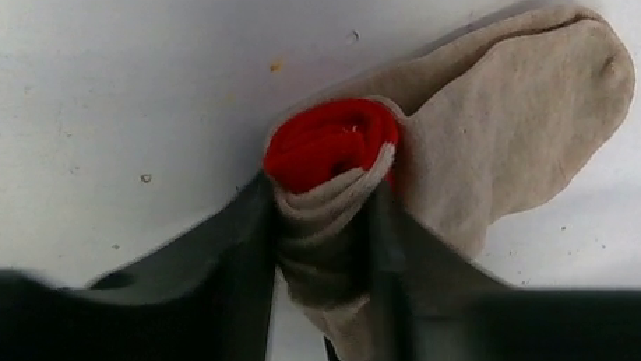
**Question:** State the distance between the gripper fingertips and the sock at 504,109. Report lengths in cm.
**Answer:** 6 centimetres.

